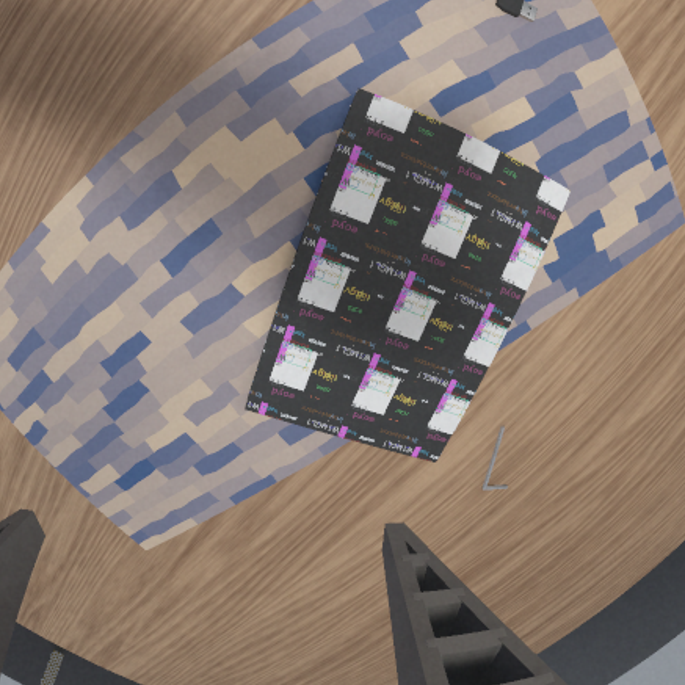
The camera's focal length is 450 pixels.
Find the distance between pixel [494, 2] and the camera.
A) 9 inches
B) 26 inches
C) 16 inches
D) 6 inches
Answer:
A)
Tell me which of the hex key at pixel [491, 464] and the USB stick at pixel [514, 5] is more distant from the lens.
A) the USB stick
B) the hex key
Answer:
B)
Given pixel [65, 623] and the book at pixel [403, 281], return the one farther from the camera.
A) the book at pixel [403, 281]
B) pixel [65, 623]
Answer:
B)
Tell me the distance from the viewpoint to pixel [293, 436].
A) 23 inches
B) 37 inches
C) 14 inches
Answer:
C)
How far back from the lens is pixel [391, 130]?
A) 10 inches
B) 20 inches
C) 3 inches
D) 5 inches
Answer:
A)
